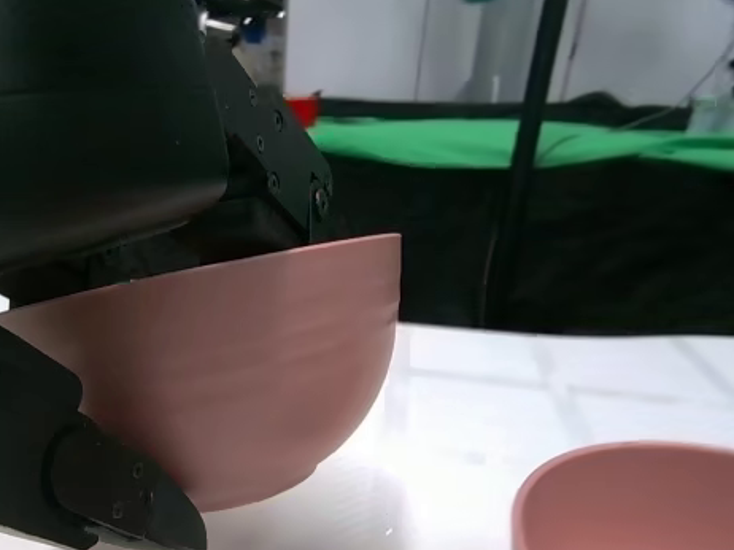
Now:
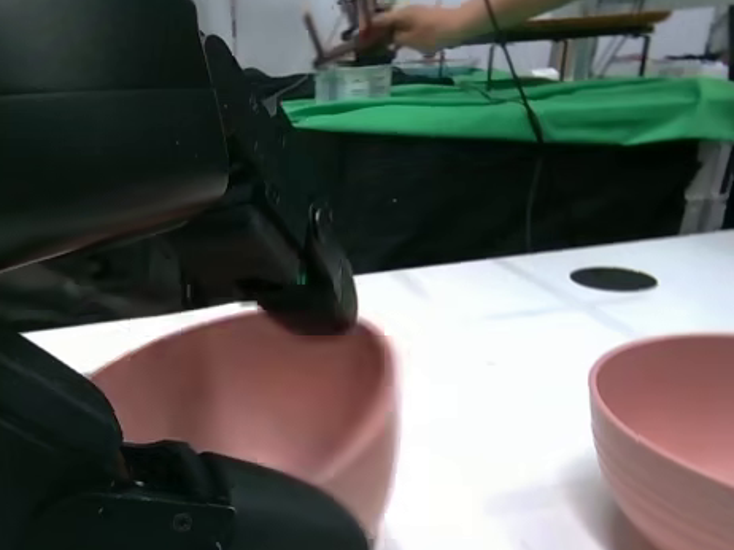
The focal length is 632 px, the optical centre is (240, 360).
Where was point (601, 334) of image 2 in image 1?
out of view
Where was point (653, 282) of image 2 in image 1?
out of view
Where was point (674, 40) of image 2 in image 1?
out of view
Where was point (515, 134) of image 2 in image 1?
out of view
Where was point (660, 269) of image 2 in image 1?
out of view
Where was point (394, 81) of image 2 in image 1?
out of view
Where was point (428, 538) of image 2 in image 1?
out of view
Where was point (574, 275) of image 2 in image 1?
out of view
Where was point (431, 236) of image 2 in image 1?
out of view
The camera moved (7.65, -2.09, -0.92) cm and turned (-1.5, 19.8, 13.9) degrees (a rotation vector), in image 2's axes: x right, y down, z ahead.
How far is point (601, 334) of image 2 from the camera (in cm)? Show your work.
Match in image 1: out of view, so can't triangulate
Depth by eye ≈ 39.6 cm
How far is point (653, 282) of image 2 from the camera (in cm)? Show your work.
Match in image 1: out of view, so can't triangulate
Depth by eye ≈ 46.7 cm
